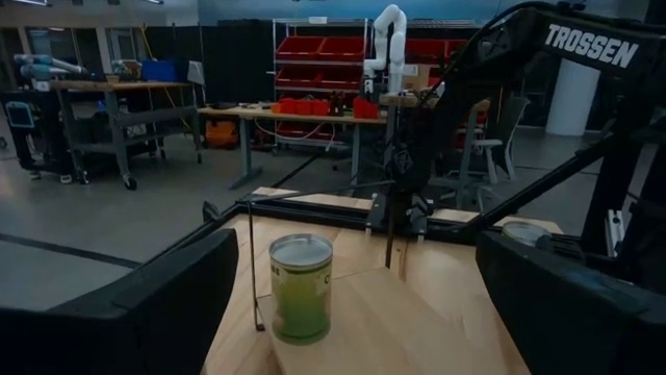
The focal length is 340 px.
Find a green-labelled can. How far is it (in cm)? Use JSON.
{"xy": [302, 251], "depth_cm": 35.0}
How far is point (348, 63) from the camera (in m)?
4.438
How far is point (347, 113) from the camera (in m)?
3.321
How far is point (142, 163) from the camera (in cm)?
439.7
